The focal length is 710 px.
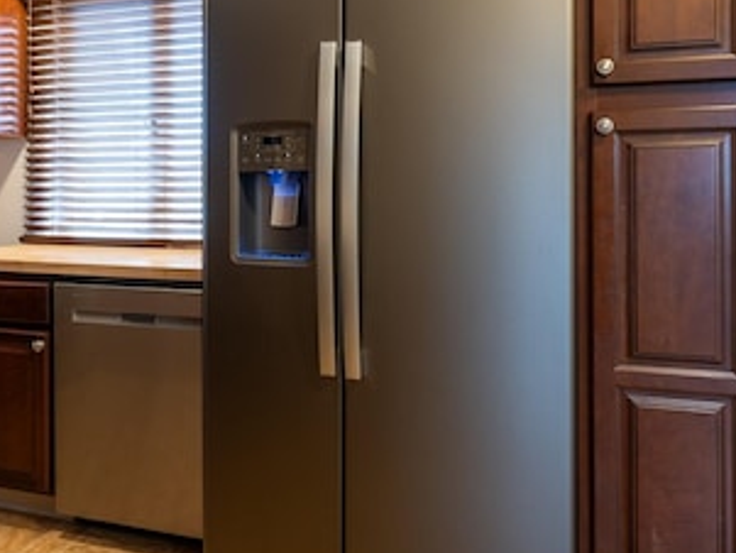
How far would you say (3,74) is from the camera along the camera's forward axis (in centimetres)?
297

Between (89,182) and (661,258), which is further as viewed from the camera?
(89,182)

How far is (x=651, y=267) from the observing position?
1690mm

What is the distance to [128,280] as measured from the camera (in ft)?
7.39

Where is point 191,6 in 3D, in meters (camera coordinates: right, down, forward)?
(-0.75, -1.14, 2.83)

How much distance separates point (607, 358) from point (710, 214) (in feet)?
1.30

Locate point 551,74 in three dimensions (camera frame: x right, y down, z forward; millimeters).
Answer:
(410, -462, 1615)

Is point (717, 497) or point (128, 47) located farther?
point (128, 47)

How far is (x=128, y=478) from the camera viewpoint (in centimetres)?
234

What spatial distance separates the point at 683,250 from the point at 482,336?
1.59 feet

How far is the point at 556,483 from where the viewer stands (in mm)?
1716

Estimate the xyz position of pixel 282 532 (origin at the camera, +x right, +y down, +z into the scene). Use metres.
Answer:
(-0.23, 0.66, 1.91)

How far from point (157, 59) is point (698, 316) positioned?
7.46ft

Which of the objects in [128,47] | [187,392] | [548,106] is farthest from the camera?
[128,47]

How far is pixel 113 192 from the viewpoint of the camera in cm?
303

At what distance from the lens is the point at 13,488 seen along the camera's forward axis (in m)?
2.48

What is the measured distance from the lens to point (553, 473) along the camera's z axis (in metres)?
1.71

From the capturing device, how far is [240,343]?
73.7 inches

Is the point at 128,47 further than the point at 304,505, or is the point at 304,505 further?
the point at 128,47

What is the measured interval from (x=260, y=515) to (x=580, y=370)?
2.96 ft

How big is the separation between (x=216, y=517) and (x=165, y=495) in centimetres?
42

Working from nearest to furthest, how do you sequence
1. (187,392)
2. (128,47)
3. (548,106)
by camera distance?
(548,106) → (187,392) → (128,47)

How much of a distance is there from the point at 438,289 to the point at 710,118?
71cm
